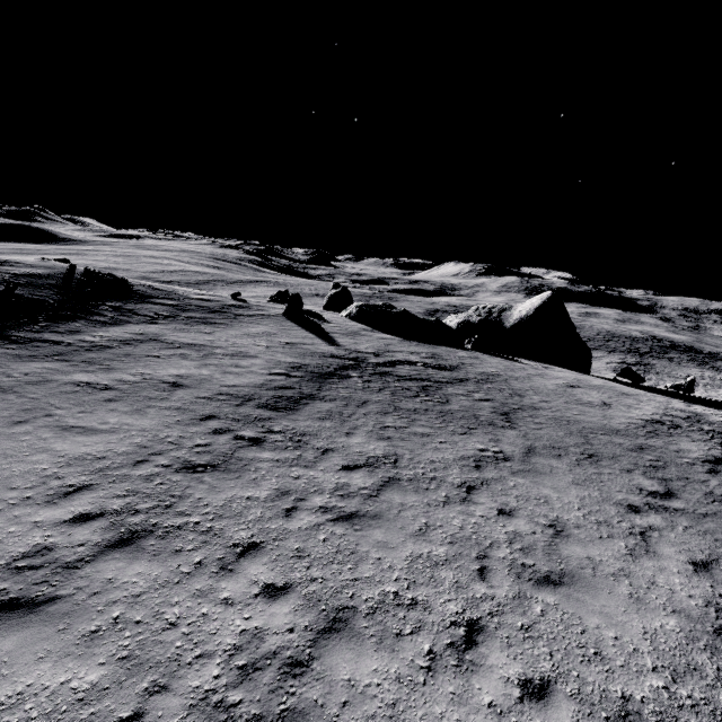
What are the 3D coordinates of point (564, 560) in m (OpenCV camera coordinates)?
(4.31, 4.21, 7.64)

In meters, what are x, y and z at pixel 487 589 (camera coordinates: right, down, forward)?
(2.34, 4.22, 6.66)

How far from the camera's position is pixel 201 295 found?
31.0m

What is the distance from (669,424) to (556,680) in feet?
54.0

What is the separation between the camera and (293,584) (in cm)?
623

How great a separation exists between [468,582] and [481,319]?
30.9 m

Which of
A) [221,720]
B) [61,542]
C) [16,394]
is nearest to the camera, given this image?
[221,720]

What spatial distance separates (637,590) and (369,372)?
41.4 feet

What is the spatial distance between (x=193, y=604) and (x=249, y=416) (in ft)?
22.2

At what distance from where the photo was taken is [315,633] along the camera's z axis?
547 centimetres

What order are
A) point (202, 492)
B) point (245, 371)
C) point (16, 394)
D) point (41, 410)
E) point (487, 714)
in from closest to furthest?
point (487, 714)
point (202, 492)
point (41, 410)
point (16, 394)
point (245, 371)

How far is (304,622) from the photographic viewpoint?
18.4 feet

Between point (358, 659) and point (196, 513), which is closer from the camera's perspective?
point (358, 659)

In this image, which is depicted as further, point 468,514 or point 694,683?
point 468,514

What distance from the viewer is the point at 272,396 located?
13.9m

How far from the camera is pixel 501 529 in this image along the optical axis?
27.3 feet

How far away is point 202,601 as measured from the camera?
5719 mm

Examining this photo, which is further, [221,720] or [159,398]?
[159,398]

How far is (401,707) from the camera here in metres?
4.69

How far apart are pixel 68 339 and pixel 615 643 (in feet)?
70.4

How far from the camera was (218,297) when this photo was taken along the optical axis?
103 feet

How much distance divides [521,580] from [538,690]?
2005 millimetres

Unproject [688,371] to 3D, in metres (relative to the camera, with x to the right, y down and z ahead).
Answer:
(50.81, 1.66, 55.97)
